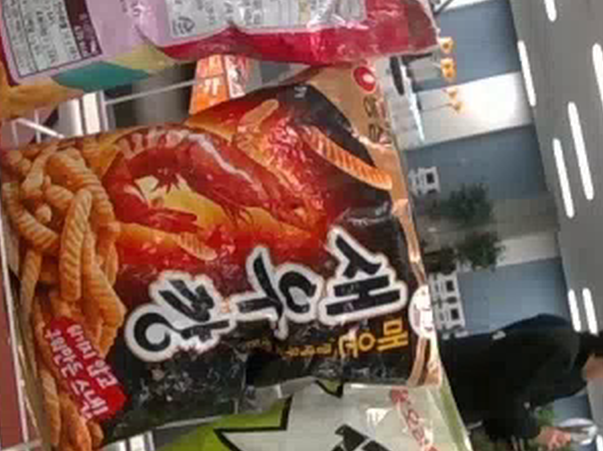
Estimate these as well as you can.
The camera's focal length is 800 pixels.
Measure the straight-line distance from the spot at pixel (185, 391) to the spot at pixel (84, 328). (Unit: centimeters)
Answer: Just about 5.3 cm.
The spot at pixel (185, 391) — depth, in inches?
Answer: About 14.1 in from the camera.
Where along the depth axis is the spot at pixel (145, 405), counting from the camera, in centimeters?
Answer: It's roughly 35.7 cm from the lens.
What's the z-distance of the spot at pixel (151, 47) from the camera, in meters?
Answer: I'd say 0.373 m.
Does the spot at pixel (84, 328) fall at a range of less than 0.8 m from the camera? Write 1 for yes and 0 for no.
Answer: 1
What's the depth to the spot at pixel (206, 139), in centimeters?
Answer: It's 37.0 cm away.
